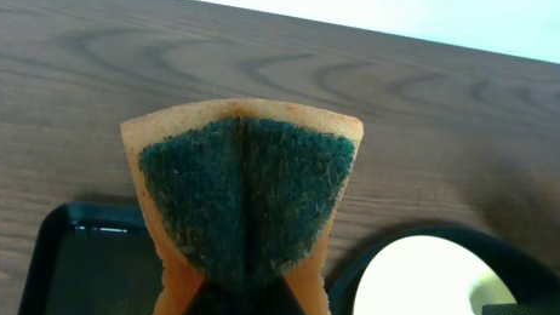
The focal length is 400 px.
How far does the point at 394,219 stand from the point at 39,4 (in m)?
0.459

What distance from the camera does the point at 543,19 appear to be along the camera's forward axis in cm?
60.8

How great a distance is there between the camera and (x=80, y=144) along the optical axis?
1.171 ft

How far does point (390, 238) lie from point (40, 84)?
0.387 m

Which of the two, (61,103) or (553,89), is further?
(553,89)

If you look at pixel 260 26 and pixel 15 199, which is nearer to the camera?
pixel 15 199

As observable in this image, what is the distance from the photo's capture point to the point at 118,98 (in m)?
0.392

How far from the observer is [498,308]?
0.374 meters

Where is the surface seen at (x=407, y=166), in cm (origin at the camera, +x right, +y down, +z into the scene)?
(14.9, 1.0, 47.8)

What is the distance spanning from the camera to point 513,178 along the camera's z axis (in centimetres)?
52.6

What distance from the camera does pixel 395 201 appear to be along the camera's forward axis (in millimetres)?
448

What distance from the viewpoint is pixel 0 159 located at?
0.326 metres

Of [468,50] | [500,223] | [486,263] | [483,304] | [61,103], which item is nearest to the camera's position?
[61,103]

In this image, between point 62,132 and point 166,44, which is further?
point 166,44

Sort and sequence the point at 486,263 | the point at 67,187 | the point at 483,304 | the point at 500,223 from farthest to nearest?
the point at 500,223, the point at 486,263, the point at 483,304, the point at 67,187

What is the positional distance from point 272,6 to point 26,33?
0.295m

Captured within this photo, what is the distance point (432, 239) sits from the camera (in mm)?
414

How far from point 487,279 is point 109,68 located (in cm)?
44.8

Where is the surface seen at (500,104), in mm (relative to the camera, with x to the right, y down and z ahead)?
(313, -76, 590)

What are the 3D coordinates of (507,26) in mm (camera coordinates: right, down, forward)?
(335, -195, 608)

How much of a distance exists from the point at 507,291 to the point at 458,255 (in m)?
0.059

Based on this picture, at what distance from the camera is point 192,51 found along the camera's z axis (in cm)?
45.2

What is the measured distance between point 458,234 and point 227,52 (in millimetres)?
327
